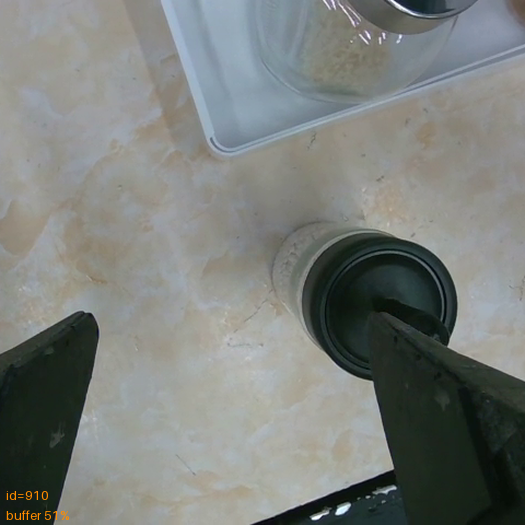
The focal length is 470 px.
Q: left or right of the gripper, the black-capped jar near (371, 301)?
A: Right, judging by the image.
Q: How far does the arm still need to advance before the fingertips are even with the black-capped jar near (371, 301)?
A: That'd be 0.032 metres.
